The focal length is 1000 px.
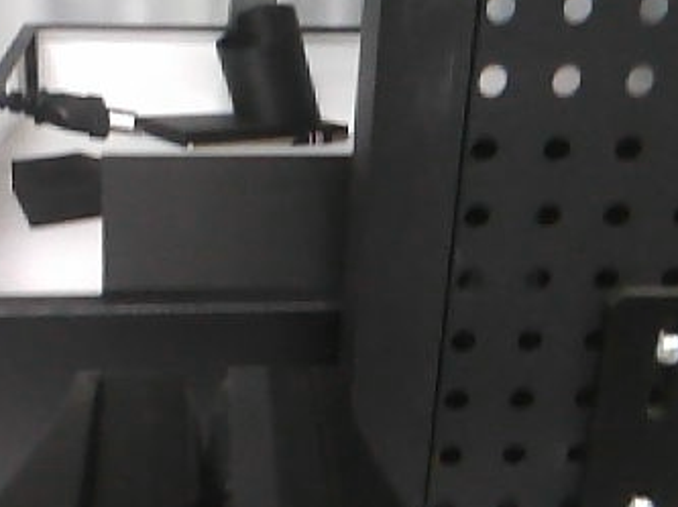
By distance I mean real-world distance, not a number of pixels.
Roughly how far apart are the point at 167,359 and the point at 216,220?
4.0cm

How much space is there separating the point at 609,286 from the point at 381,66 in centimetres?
7.7

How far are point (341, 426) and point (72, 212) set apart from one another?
0.37 metres

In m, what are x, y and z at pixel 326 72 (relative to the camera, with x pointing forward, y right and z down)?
(0.670, -0.008, -0.121)

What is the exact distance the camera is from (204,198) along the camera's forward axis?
0.917 feet

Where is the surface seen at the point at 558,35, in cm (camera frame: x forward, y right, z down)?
(22.2, 4.7, -4.7)

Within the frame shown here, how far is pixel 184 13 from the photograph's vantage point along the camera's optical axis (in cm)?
96.7

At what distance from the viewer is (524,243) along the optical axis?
0.24m

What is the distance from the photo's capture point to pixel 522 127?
229 millimetres

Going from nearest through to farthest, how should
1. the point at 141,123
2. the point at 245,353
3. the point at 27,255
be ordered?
the point at 245,353 → the point at 27,255 → the point at 141,123

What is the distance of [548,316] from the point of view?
0.810 feet

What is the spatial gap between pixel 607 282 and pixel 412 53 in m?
0.07

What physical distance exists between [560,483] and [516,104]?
9.9cm

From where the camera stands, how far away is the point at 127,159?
0.28 meters

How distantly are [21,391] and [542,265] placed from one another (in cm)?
13.9

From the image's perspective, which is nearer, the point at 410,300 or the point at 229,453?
the point at 229,453

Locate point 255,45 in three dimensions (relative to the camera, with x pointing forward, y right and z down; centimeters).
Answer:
(59.0, -4.9, -12.3)

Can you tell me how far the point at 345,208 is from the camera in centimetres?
28.6

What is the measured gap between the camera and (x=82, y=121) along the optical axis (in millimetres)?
452

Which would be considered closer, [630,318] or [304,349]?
[630,318]

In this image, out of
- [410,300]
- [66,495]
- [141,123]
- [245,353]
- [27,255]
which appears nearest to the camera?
[66,495]

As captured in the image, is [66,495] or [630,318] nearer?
[66,495]

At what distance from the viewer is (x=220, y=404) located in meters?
0.10
